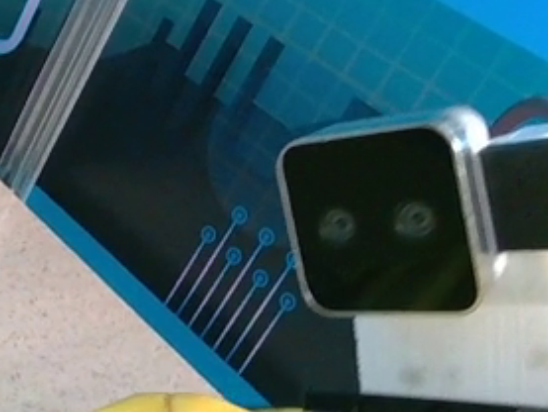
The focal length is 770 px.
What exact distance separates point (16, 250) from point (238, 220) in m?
0.23

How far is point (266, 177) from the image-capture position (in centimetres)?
80.1

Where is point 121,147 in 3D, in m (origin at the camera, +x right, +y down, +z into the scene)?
(-0.178, -0.068, 0.880)

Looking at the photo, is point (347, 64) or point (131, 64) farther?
point (131, 64)

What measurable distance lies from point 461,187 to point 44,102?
80.0cm

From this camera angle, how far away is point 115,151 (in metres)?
0.89

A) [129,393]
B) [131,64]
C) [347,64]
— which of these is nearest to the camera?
[129,393]

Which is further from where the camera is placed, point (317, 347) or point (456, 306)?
point (317, 347)

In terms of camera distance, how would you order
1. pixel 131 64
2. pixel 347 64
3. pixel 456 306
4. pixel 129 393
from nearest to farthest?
pixel 456 306
pixel 129 393
pixel 347 64
pixel 131 64

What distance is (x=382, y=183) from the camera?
6.73 inches

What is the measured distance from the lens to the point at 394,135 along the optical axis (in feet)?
0.55

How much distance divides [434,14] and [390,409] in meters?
0.59

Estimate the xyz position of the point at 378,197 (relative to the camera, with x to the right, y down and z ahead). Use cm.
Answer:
(2.2, -0.2, 17.2)

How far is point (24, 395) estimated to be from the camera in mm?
591

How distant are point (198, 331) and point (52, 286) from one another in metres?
0.18

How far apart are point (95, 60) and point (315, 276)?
0.76 m

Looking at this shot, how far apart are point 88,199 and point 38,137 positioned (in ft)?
0.32

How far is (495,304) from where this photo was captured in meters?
0.17

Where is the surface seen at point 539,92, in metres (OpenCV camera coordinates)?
(0.221, -0.098, 0.683)

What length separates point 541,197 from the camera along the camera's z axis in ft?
0.53

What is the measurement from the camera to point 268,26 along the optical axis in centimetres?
78.8

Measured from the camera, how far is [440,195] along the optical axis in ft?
0.55
